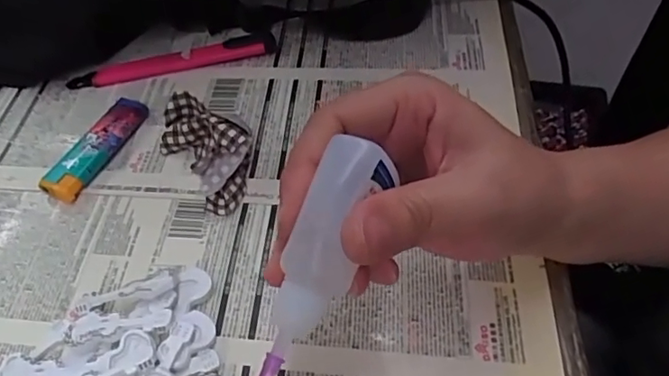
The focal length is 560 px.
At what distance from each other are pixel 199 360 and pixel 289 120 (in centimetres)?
15.5

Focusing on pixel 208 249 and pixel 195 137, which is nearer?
pixel 208 249

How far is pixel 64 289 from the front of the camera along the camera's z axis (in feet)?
0.88

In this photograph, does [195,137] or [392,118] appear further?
[195,137]

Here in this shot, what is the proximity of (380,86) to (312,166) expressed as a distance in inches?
1.66

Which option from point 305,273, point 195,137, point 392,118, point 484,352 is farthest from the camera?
point 195,137

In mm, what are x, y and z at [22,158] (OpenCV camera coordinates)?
(-190, -18, 326)

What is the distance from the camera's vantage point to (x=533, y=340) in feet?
0.83

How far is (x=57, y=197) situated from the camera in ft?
0.98

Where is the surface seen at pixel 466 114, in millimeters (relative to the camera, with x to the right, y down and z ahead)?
(47, -26, 203)

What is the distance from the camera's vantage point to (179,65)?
36.7cm

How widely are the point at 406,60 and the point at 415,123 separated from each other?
0.603ft

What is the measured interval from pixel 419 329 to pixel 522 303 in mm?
49

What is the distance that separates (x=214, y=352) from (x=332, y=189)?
0.366 ft

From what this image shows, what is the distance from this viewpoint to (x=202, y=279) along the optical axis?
26.5 cm

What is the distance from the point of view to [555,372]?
24.4 centimetres

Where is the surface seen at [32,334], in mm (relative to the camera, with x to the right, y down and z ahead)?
(-143, 69, 255)

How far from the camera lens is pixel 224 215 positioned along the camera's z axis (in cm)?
29.2

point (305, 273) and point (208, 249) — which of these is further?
point (208, 249)

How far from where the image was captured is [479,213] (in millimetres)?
184

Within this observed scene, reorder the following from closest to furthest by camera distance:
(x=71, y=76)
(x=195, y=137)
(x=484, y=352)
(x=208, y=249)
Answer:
(x=484, y=352), (x=208, y=249), (x=195, y=137), (x=71, y=76)

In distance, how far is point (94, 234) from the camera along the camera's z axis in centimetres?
28.8

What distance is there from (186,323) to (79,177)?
11.5cm
